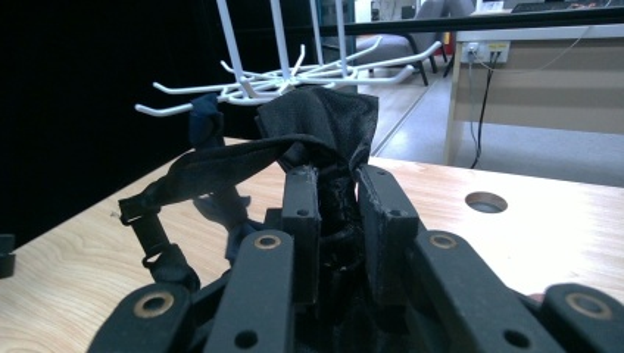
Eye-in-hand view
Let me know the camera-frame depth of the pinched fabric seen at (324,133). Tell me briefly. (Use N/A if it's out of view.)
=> It's 11.3 cm away.
